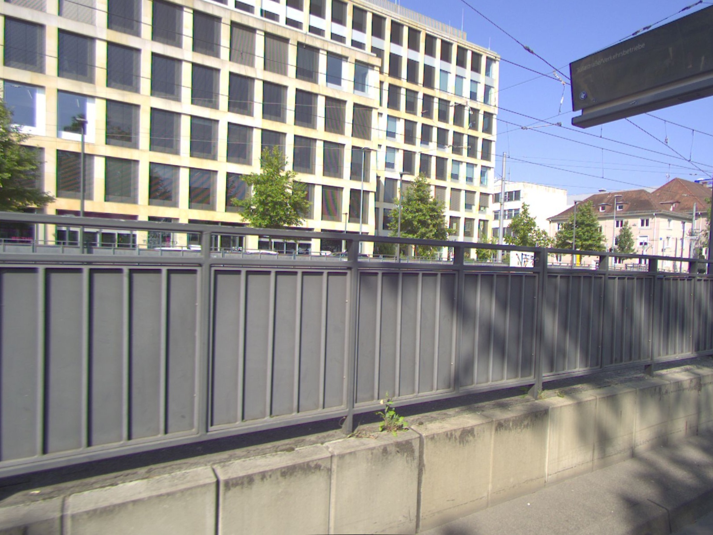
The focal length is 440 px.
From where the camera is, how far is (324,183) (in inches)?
1534

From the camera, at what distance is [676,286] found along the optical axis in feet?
91.6

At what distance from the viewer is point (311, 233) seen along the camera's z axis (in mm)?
38230

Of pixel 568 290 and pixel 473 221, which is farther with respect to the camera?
pixel 473 221

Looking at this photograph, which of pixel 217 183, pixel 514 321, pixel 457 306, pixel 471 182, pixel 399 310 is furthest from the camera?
pixel 471 182

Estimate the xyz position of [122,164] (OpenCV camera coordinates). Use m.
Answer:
(-16.33, -6.88, 30.99)

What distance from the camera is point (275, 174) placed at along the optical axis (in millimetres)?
28528

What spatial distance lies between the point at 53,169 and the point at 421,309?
33947 millimetres

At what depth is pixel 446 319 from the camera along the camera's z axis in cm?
249

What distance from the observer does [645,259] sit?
60.0m

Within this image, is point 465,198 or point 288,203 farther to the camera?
point 465,198

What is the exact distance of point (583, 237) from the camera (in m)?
45.7

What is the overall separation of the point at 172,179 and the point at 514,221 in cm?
3009

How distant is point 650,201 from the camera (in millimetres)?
71432

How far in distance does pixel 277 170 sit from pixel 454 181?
121 ft

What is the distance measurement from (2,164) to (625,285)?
31454mm

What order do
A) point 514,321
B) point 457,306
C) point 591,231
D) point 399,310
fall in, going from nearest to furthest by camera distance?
point 399,310 < point 457,306 < point 514,321 < point 591,231

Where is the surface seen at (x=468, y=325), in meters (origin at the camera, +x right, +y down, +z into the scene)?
(0.66, 0.33, 2.55)

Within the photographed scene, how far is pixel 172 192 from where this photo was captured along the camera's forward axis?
107ft

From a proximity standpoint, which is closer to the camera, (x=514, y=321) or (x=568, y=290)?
(x=514, y=321)

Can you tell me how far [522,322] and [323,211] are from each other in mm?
36727

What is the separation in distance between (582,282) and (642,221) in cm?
6298

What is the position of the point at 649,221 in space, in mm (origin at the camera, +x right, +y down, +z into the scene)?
(47609, -7123, 70356)
